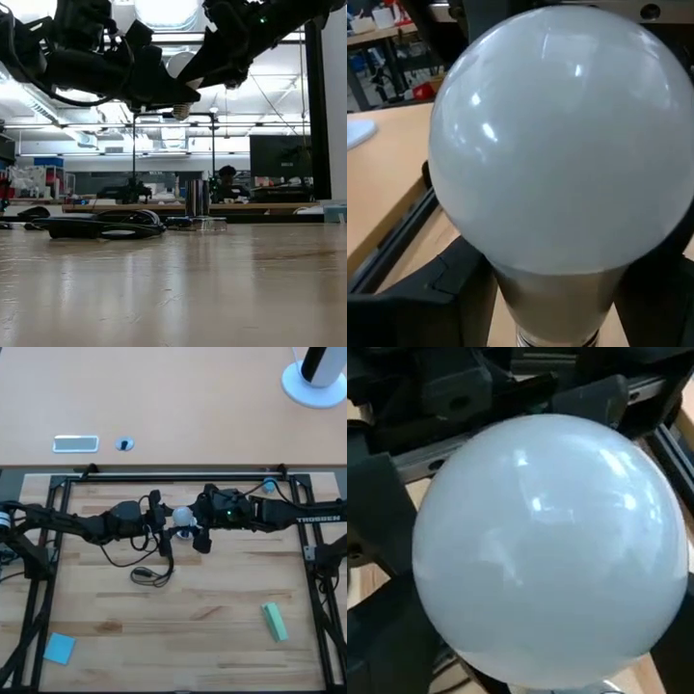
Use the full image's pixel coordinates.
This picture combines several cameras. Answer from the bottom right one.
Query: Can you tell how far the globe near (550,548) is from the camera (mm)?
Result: Somewhere near 71 millimeters.
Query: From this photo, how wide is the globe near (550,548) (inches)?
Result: My estimate is 2.1 inches.
